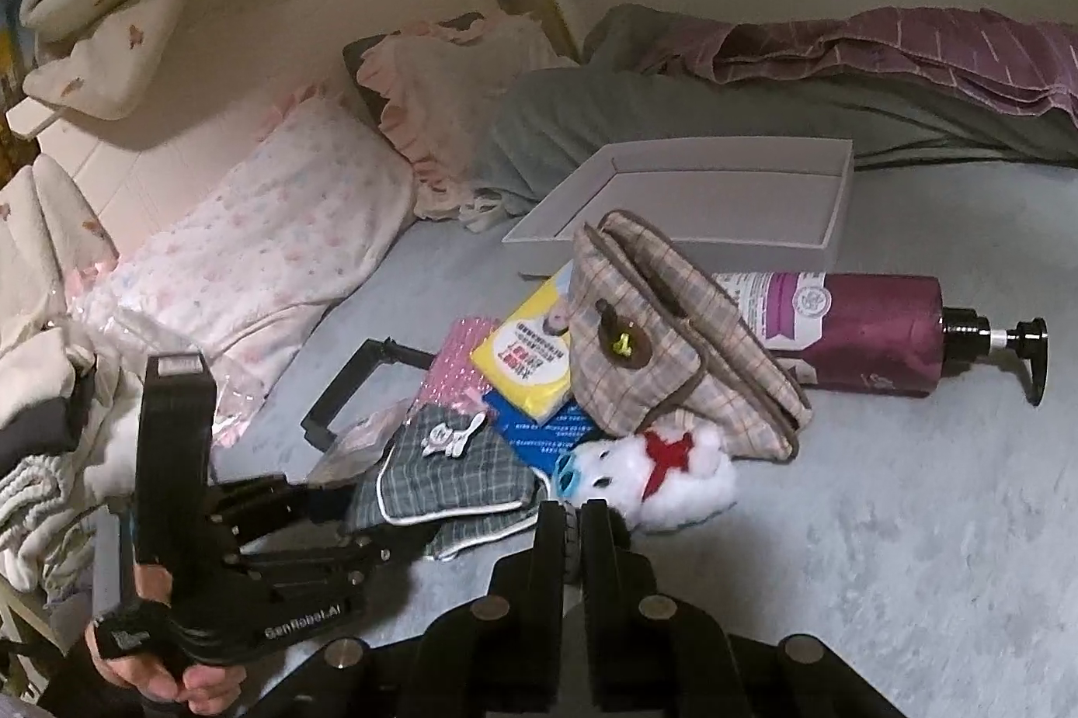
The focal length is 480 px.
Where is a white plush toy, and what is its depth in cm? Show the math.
Position in the image: (663, 477)
Edges: (634, 435), (656, 531)
Size in the image = √((656 − 634)² + (531 − 435)²) = 98 px
True size ≈ 4.0 cm
Depth = focal length × true size / size in the image = 480 × 4.0 / 98 = 19.6 cm
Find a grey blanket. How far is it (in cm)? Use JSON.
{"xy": [555, 116], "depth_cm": 49.7}
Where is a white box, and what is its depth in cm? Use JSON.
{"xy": [741, 204], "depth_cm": 36.6}
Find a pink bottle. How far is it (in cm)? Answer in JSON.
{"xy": [844, 330], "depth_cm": 18.2}
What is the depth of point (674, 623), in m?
0.074
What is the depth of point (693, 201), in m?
0.398
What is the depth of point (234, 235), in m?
0.530
